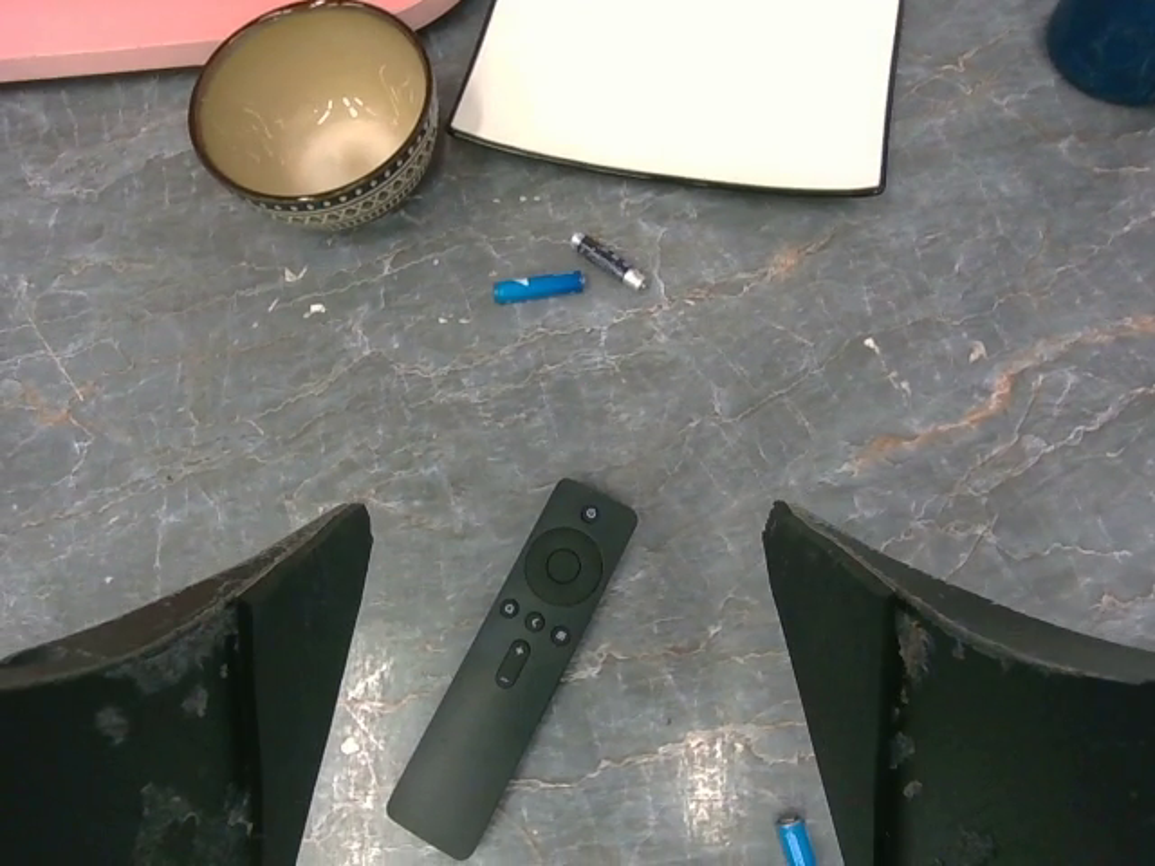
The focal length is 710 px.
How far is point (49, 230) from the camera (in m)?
0.373
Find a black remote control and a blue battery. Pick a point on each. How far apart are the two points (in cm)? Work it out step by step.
Black remote control: pixel (462, 765), depth: about 27.2 cm
Blue battery: pixel (551, 284), depth: about 33.5 cm
Gap in the image plane: about 20.2 cm
Depth gap = 33.5 - 27.2 = 6.3 cm
Straight-line distance = sqrt(gap in the image plane^2 + depth gap^2) = sqrt(20.2^2 + 6.3^2) = 21.2 cm
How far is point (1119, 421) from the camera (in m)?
0.308
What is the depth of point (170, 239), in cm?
36.6
